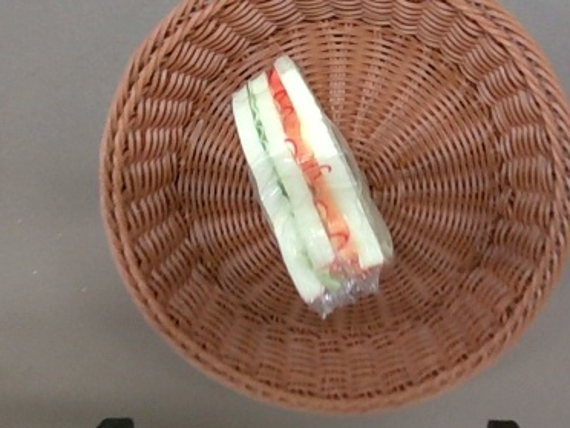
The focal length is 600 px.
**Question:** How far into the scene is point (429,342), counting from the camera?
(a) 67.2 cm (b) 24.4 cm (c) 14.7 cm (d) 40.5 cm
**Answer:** (d) 40.5 cm

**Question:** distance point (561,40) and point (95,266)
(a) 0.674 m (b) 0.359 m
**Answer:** (b) 0.359 m

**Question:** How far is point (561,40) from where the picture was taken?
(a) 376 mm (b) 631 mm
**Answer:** (a) 376 mm

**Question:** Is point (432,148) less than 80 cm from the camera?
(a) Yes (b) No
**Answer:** (a) Yes

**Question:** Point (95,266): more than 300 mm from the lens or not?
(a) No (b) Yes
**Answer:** (b) Yes

